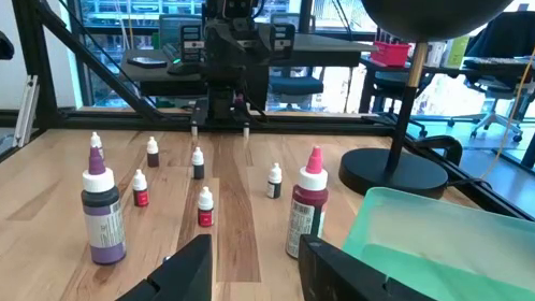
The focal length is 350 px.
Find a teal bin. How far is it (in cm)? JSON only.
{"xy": [479, 258], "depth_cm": 34.8}
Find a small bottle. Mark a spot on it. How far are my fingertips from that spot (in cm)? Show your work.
Where the fingertips would meet: pixel (260, 247), depth: about 10.9 cm
Small bottle: pixel (140, 180), depth: about 44.3 cm
Forward = object depth - fingertip depth = 44.3 - 10.9 = 33.4 cm
Right of the fingertips: about -12.0 cm
Down from the fingertips: about -2.9 cm
Total distance = sqrt(forward^2 + right^2 + down^2) = sqrt(33.4^2 + (-12.0)^2 + (-2.9)^2) = 35.6 cm
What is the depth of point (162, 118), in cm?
72.6
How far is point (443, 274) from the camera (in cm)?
35.2
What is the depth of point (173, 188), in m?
0.502
